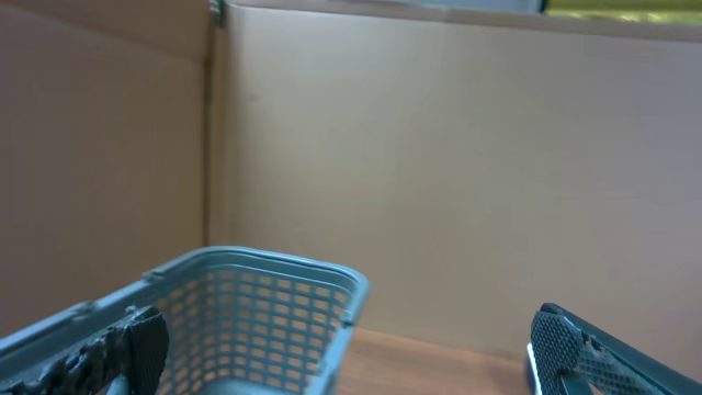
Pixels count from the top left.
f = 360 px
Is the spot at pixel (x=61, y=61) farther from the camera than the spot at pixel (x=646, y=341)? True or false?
false
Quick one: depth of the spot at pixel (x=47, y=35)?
about 49.5 centimeters
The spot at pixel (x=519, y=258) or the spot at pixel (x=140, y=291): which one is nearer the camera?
the spot at pixel (x=140, y=291)
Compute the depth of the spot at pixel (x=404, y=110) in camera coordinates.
about 82.1 centimeters
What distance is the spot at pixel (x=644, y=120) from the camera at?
about 72.3 centimeters
